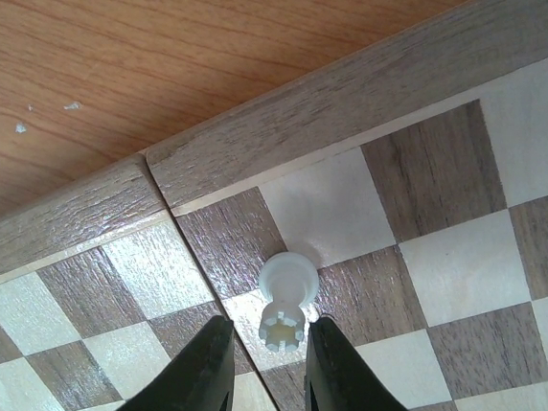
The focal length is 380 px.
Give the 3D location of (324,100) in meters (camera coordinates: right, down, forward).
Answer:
(0.013, -0.027, 0.095)

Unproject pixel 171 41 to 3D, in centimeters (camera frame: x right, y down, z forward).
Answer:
(-3.3, -5.3, 12.0)

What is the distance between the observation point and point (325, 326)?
0.270 feet

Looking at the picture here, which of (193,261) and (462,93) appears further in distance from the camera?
(193,261)

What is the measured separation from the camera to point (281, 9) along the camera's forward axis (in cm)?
11.2

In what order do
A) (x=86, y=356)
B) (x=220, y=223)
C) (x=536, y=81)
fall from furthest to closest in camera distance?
(x=86, y=356)
(x=220, y=223)
(x=536, y=81)

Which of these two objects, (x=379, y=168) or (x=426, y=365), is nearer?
(x=379, y=168)

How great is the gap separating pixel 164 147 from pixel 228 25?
0.044m

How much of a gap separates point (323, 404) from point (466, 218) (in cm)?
6.3

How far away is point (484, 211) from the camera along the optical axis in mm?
100

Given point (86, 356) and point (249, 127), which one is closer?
point (249, 127)

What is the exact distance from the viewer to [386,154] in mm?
98

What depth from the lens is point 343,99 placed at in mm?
95

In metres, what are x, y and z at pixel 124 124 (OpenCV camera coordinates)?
(-0.053, -0.029, 0.132)

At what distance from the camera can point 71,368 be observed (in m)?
0.143

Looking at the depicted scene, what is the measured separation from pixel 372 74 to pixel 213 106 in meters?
0.056

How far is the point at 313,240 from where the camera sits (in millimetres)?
110

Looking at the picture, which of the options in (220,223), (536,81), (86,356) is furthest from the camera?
(86,356)

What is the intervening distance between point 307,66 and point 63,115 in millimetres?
89

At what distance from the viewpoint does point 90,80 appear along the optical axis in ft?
0.419

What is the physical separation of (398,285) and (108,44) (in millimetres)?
120

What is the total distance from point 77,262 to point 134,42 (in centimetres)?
7.5

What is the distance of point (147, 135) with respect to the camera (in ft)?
0.433
